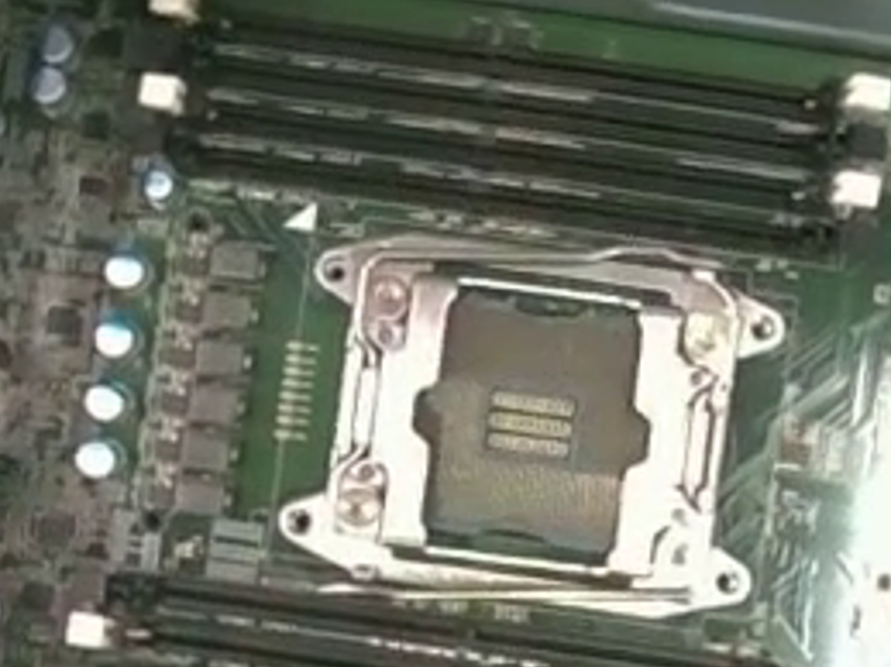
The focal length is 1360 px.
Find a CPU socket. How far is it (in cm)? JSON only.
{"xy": [538, 400], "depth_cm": 29.8}
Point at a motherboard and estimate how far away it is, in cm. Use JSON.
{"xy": [400, 445], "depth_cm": 29.6}
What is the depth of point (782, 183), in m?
0.296
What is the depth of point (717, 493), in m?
0.298
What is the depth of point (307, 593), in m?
0.299
